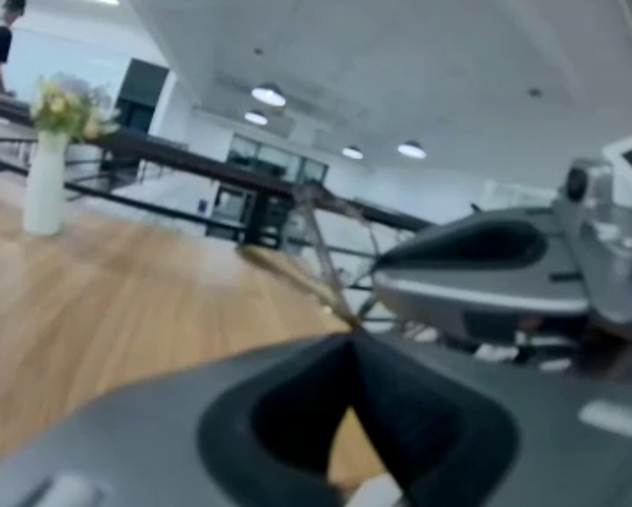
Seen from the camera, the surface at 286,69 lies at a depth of 4205mm.
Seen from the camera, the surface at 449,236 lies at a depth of 140mm.
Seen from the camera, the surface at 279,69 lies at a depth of 4263mm.
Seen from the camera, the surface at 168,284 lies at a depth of 541mm.
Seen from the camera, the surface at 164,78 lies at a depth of 3856mm.
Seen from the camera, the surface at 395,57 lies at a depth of 3163mm.
